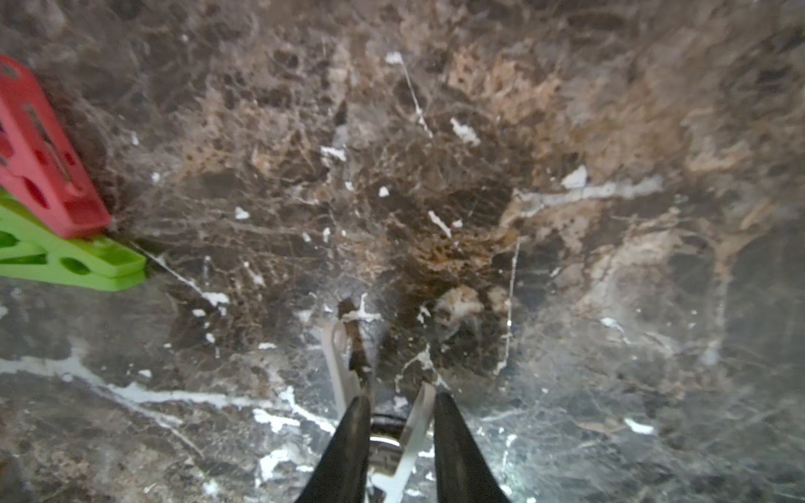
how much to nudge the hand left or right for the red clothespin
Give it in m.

Something like 0.115 m left.

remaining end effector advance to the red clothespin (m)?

Around 0.030 m to go.

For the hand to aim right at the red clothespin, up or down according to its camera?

Up in the wrist-cam view.

